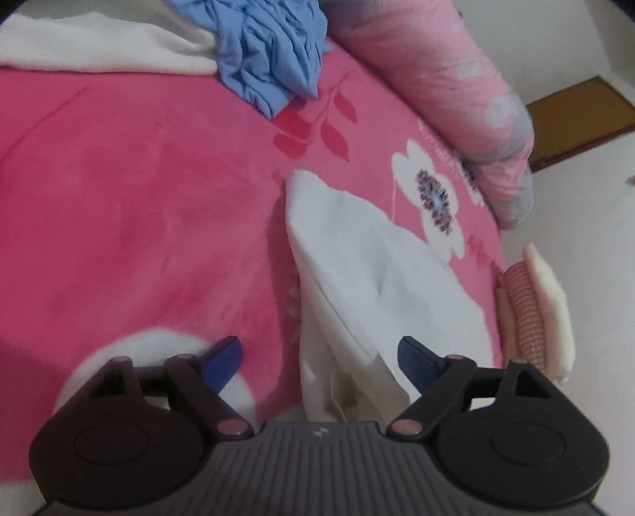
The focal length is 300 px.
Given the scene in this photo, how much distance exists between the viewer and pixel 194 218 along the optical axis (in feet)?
0.493

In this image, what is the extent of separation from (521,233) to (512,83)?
1419 mm

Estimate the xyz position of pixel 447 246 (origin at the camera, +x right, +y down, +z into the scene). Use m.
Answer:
(0.205, -0.043, 0.446)

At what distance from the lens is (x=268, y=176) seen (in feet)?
0.672

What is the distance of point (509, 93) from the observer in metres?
0.564

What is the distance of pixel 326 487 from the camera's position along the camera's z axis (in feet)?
0.138

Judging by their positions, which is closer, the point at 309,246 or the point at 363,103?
the point at 309,246

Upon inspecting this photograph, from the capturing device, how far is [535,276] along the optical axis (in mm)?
536

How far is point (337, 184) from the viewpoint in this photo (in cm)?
27.2

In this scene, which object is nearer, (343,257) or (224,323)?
(224,323)

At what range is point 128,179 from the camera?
126mm

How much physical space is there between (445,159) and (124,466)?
0.732 meters

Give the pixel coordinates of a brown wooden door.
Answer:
[576, 119]

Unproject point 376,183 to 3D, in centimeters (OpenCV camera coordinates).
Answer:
(6.6, -10.5, 33.1)

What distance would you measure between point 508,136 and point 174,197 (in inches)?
31.54

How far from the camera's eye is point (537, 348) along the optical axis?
48.6cm

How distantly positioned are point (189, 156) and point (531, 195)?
114.1 centimetres

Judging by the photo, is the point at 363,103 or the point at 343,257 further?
the point at 363,103
